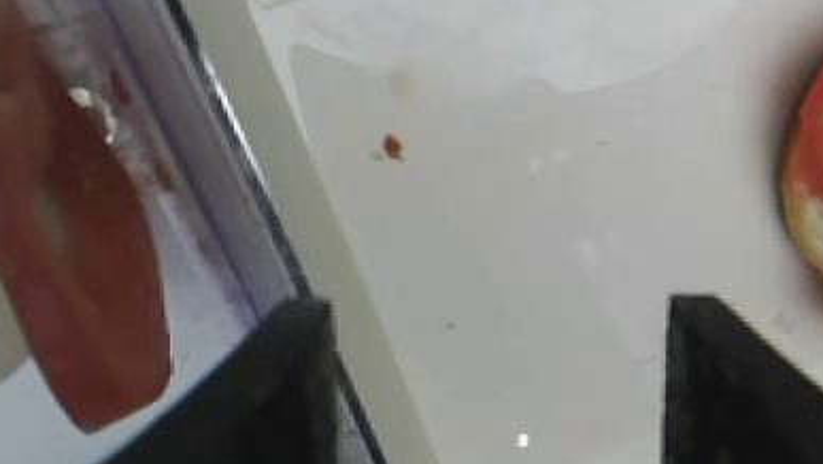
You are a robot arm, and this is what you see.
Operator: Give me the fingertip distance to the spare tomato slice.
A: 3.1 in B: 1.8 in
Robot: A
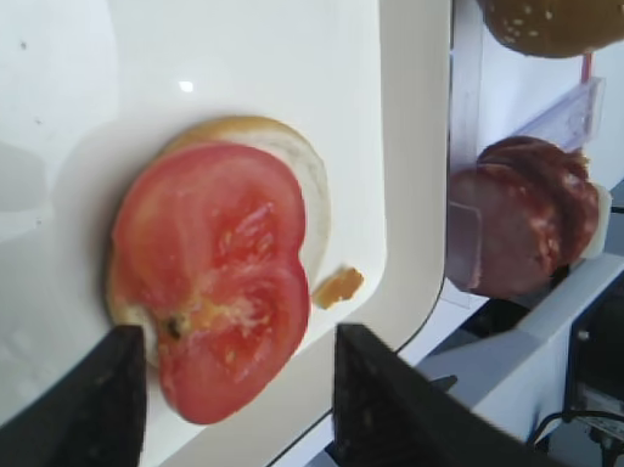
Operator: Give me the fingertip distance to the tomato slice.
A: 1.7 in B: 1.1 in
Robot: A
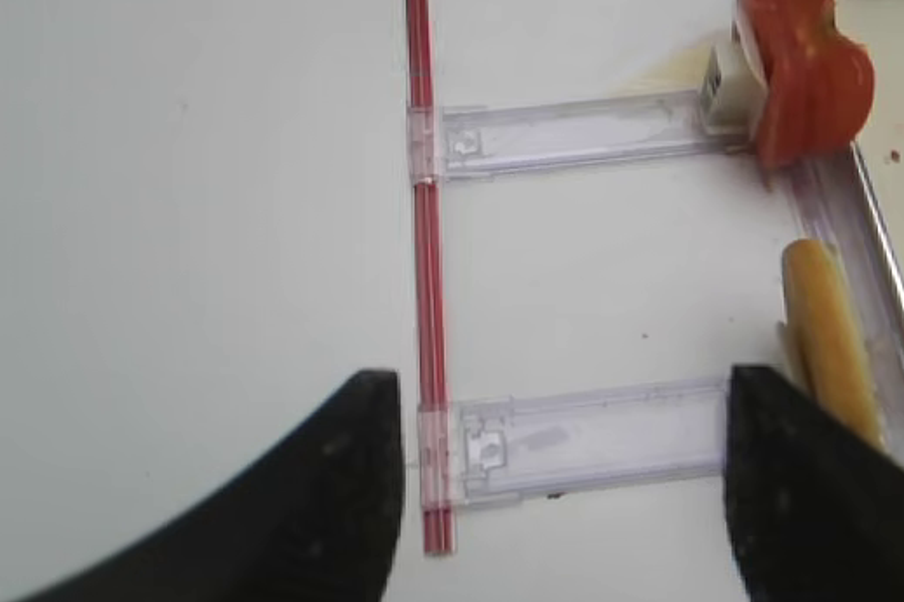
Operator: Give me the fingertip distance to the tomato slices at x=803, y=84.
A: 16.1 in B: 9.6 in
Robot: B
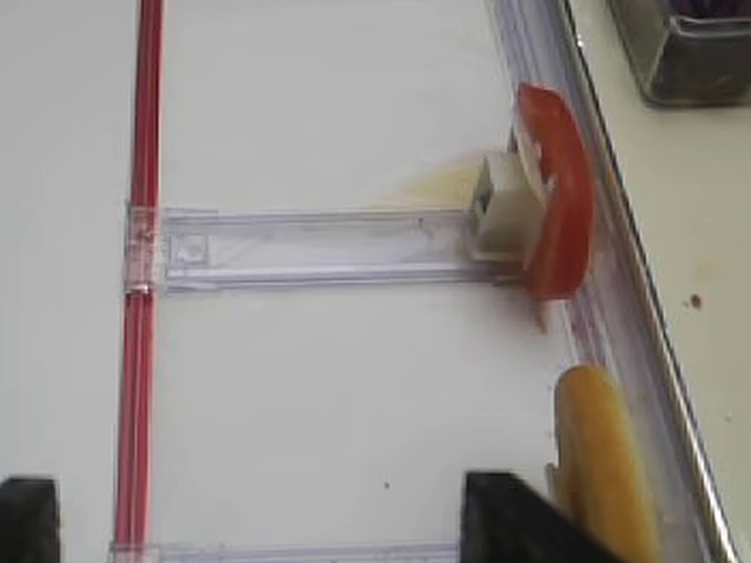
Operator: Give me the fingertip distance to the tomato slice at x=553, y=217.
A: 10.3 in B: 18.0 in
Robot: A
